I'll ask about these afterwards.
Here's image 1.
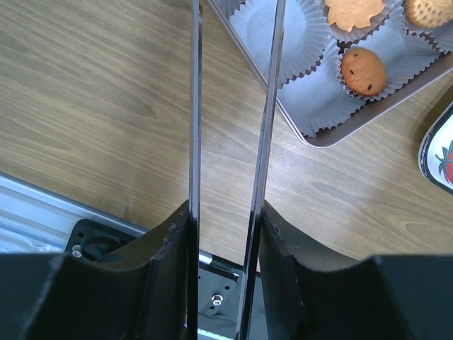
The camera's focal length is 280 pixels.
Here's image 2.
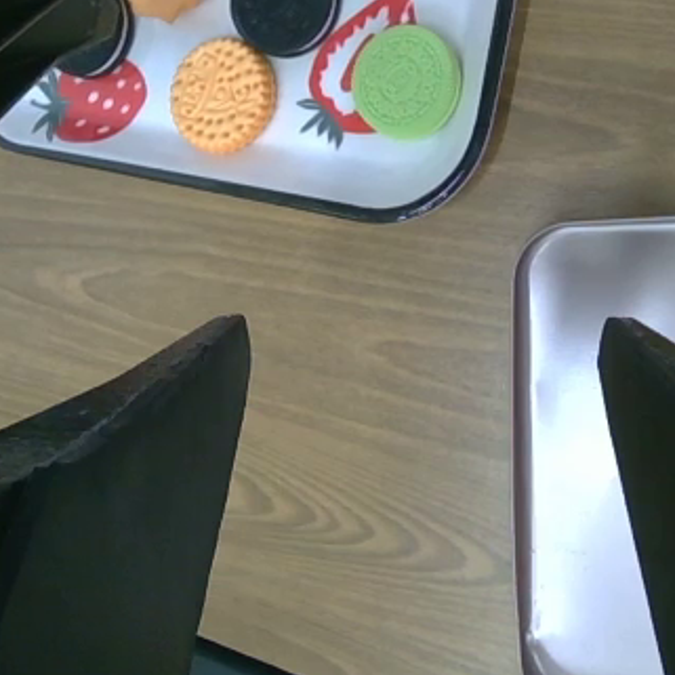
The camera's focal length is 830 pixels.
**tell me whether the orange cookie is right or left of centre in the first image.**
Right

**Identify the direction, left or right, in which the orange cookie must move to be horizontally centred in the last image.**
Right

